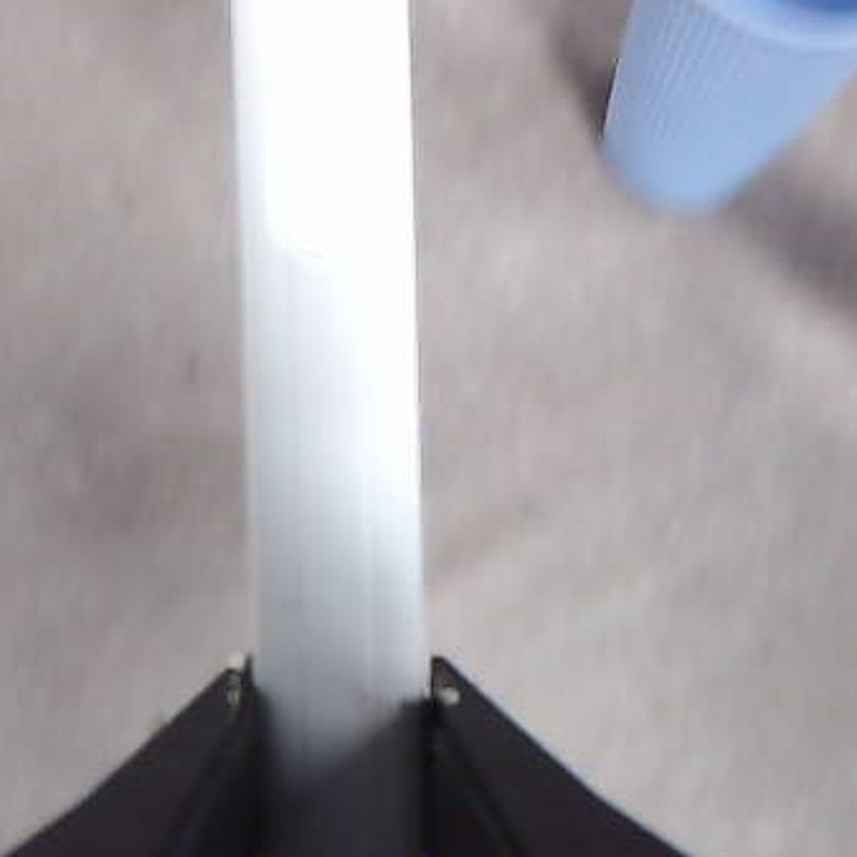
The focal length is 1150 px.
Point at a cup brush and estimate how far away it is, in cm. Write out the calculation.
Position in the image: (330, 363)
Endpoints: (247, 466), (419, 461)
Apparent size = sqrt((419 - 247)^2 + (466 - 461)^2) = 172 px
Actual size ≈ 1.8 cm
Distance = focal length * actual size / apparent size = 1150 * 1.8 / 172 = 12.0 cm
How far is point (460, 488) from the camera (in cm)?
38.0
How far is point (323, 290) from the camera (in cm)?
11.5
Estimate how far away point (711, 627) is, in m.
0.368
